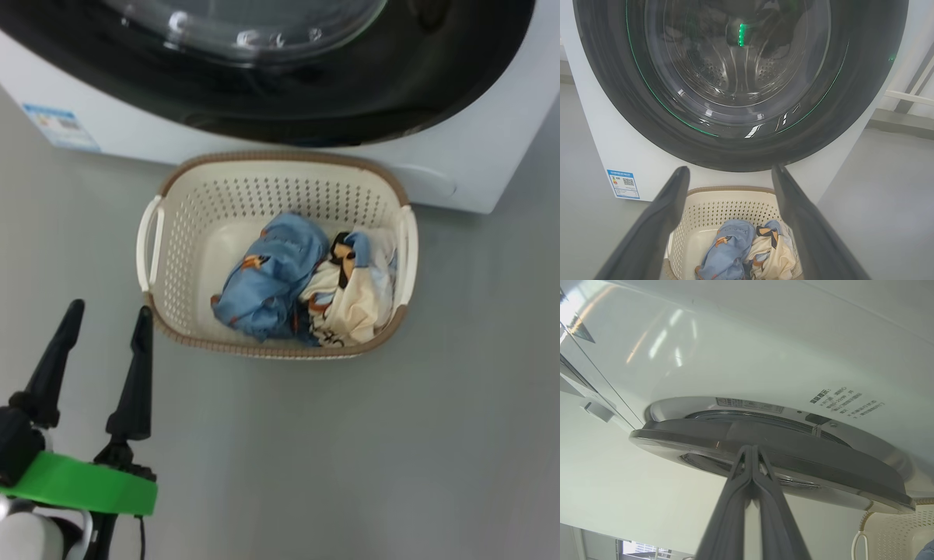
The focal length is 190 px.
the door at (737, 78) distance to camera = 37.9 centimeters.
the surface at (600, 88) distance to camera = 33.8 centimeters.
the surface at (792, 104) distance to camera = 38.6 centimeters.
the surface at (746, 117) distance to camera = 40.2 centimeters.
the surface at (894, 144) distance to camera = 112.4 centimeters.
